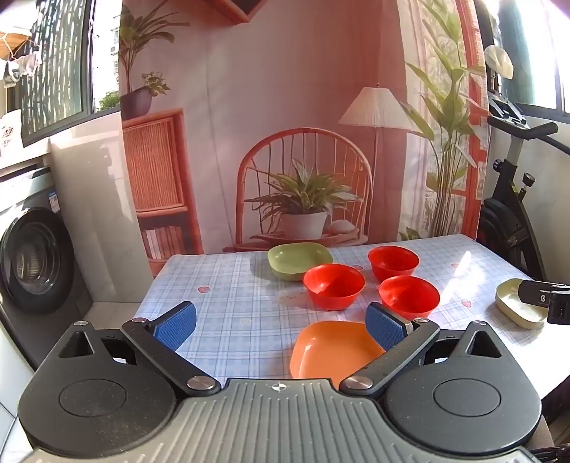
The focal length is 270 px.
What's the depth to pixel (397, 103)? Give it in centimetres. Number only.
68.0

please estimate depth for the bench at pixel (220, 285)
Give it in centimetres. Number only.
56.9

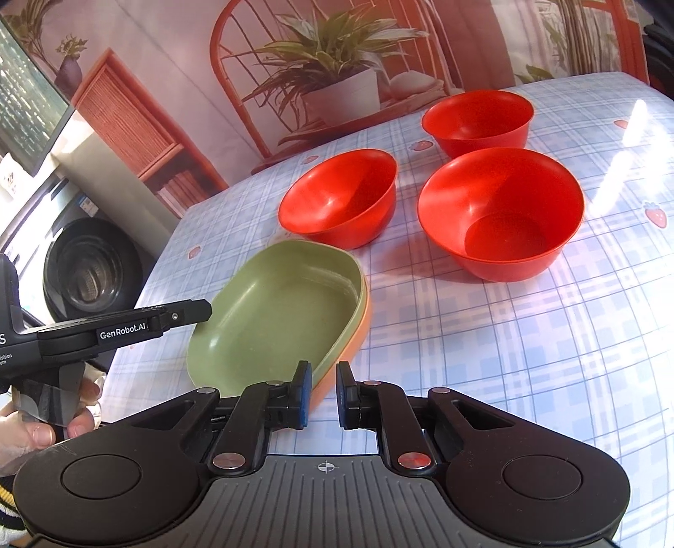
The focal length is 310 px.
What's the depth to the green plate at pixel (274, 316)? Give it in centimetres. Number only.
22.8

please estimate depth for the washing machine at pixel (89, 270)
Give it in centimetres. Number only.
110.3

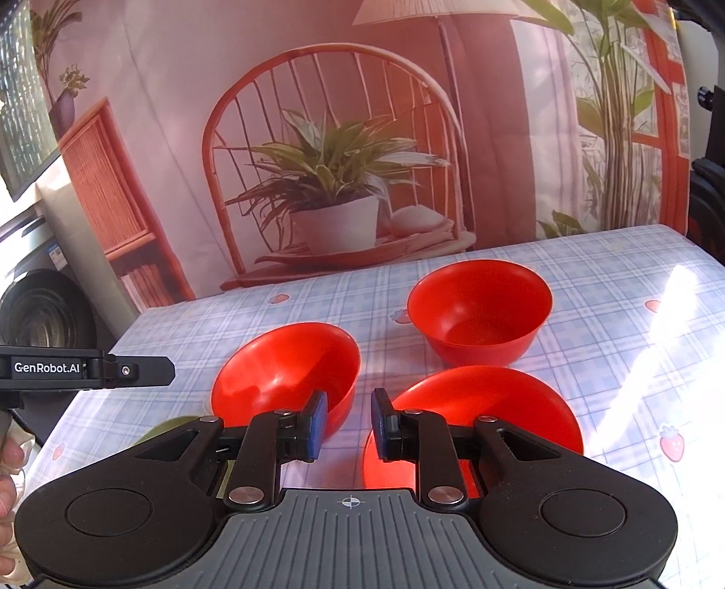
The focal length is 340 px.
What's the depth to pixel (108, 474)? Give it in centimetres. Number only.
5.3

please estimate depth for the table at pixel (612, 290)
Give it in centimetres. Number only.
27.1

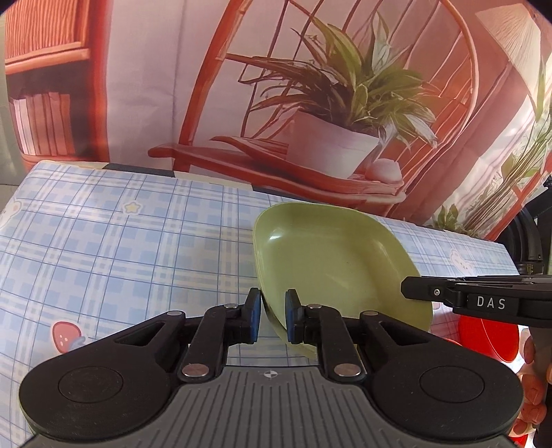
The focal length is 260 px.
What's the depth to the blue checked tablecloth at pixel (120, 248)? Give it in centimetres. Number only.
18.5

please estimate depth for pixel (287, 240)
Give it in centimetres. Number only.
21.7

